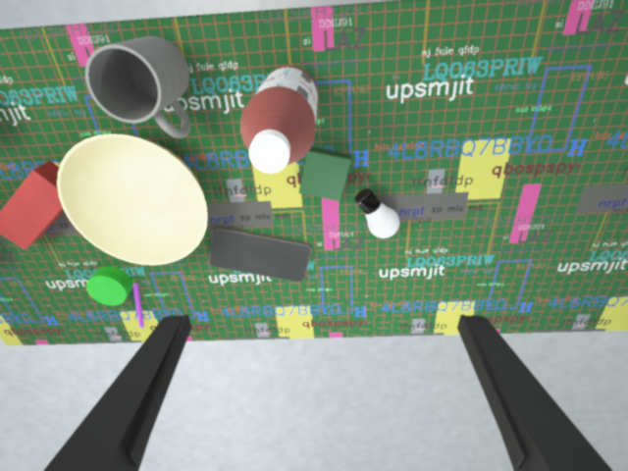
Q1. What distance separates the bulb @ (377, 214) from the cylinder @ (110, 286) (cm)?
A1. Estimated: 42.8 centimeters.

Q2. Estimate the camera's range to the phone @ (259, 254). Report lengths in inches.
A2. 22.5 inches or so.

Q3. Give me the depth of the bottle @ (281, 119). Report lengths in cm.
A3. Roughly 30.1 centimeters.

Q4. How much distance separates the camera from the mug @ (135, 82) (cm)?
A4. It's about 44.6 centimeters away.

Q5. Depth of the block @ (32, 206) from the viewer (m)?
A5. I'd say 0.504 meters.

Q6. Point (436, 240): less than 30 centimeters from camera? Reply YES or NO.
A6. NO.

